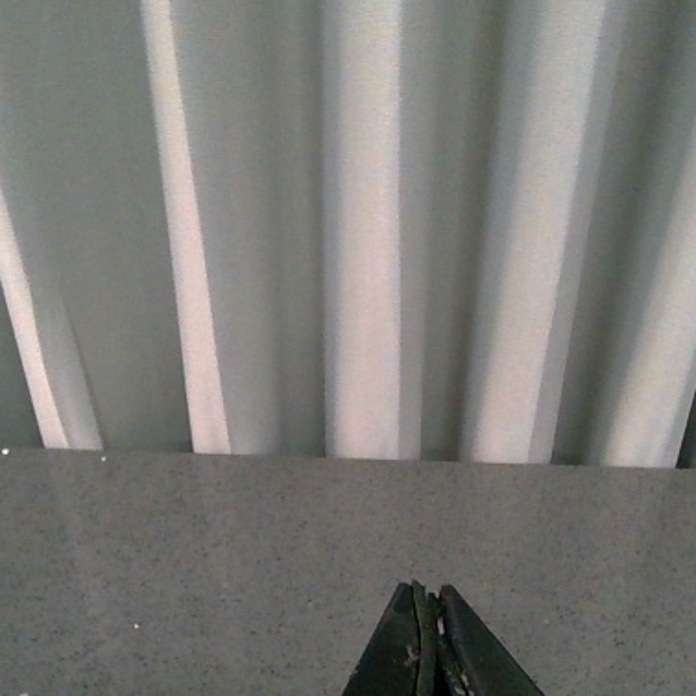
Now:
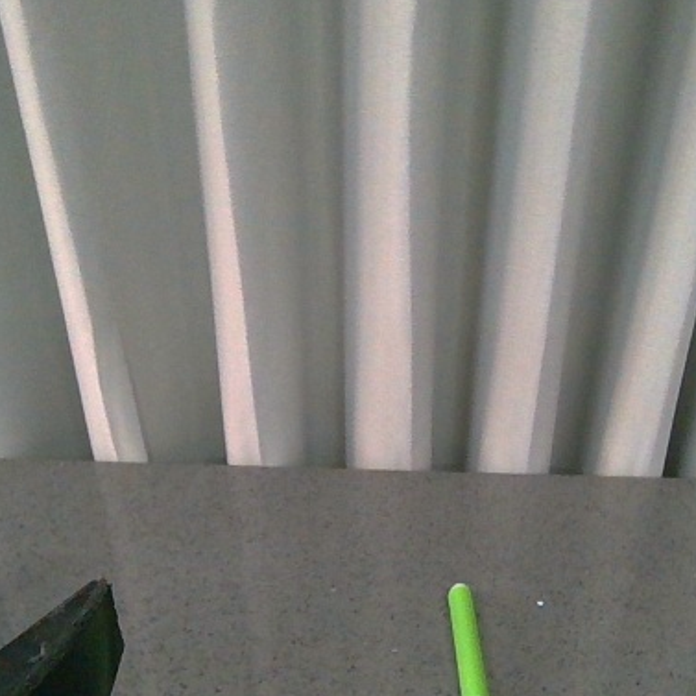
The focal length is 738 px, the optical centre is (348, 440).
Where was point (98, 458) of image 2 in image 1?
[47, 445]
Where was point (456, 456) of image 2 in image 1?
[449, 446]
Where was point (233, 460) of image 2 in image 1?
[199, 447]
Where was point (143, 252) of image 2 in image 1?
[91, 211]
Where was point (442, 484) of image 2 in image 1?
[432, 476]
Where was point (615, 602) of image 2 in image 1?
[631, 620]
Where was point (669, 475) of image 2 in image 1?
[683, 466]
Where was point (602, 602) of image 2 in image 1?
[616, 620]
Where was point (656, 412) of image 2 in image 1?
[672, 398]
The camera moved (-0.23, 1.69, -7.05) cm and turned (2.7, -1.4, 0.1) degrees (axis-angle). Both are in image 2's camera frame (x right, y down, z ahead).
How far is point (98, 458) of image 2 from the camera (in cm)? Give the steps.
Match in image 1: (47, 445)
Lens distortion: small
With the camera's turn undone = (47, 445) rotated by (-2.7, 1.4, -0.1) degrees = (67, 480)
Disparity in x = 67 - 98 = -31 px
Pixels from centre = 67 - 348 = -281 px
Depth = (focal length * move right - pixels from centre * move ahead) / disparity = (738 * (-0.23) - (-281) * (-7.05)) / (-31) = (-169.74 - 1981.05) / (-31) = -2150.79 / (-31) = 69.4 cm
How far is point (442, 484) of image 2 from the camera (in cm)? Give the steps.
Match in image 1: (432, 476)
Lens distortion: small
With the camera's turn undone = (432, 476) rotated by (-2.7, 1.4, -0.1) degrees = (451, 511)
Disparity in y = 511 - 484 = 27 px
Pixels from centre = 511 - 440 = 71 px
Depth = (focal length * move down - pixels from centre * move ahead) / disparity = (738 * 1.69 - 71 * (-7.05)) / 27 = (1247.22 - (-500.55)) / 27 = 1747.77 / 27 = 64.7 cm
